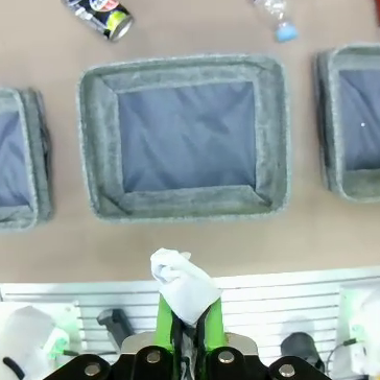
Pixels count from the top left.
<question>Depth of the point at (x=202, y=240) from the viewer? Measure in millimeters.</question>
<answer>607</answer>
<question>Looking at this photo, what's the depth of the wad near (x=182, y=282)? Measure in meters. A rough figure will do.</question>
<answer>0.14</answer>
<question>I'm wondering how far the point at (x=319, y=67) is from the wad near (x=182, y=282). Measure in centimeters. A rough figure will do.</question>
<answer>49</answer>
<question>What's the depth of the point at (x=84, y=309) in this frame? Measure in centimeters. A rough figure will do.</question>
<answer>79</answer>
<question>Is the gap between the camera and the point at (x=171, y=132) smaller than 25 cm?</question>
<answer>No</answer>
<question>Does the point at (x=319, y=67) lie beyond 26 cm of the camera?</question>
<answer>Yes</answer>
